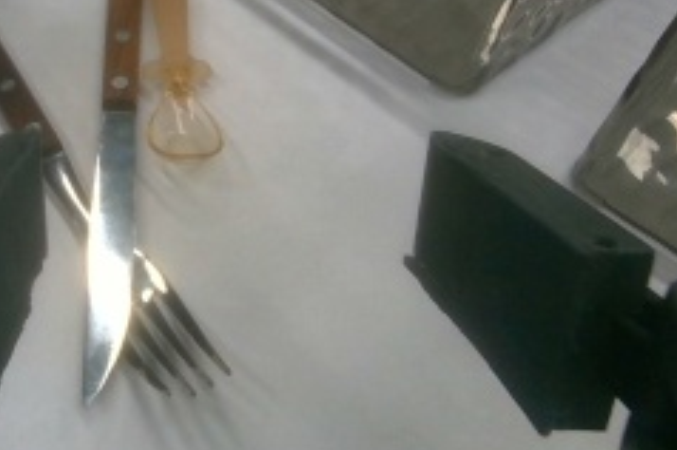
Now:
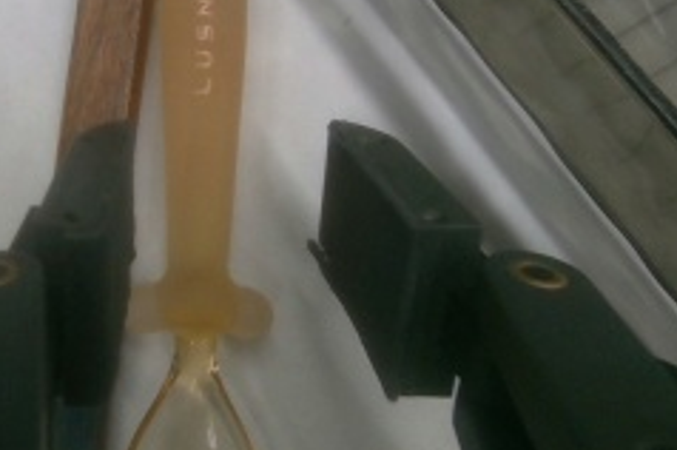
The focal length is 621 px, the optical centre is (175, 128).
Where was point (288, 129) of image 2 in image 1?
[211, 22]
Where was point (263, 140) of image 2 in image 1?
[200, 27]
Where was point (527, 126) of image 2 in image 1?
[319, 10]
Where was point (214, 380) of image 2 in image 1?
[189, 101]
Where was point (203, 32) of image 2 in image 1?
out of view
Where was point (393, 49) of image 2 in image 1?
out of view
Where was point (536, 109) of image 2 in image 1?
out of view
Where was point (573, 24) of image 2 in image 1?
out of view
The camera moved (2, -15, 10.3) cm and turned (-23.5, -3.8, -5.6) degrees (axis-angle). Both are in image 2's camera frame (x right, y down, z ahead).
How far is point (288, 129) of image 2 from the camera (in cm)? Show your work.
Same point in image 1: (211, 22)
Lens distortion: small
Without the rotation = (211, 22) rotated by (23.5, 3.8, 5.6) degrees = (289, -272)
Disparity in y = -272 - 129 = -401 px
Pixels from centre = -272 - 128 = -400 px
Depth = (focal length * move down - pixels from centre * move ahead) / disparity = (621 * (-15) - (-400) * 10.3) / (-401) = (-9315 - (-4120)) / (-401) = -5195 / (-401) = 13.0 cm
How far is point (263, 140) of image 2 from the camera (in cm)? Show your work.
Same point in image 1: (200, 27)
Lens distortion: small
Without the rotation = (200, 27) rotated by (23.5, 3.8, 5.6) degrees = (276, -266)
Disparity in y = -266 - 140 = -406 px
Pixels from centre = -266 - 128 = -394 px
Depth = (focal length * move down - pixels from centre * move ahead) / disparity = (621 * (-15) - (-394) * 10.3) / (-406) = (-9315 - (-4058.2)) / (-406) = -5256.8 / (-406) = 12.9 cm
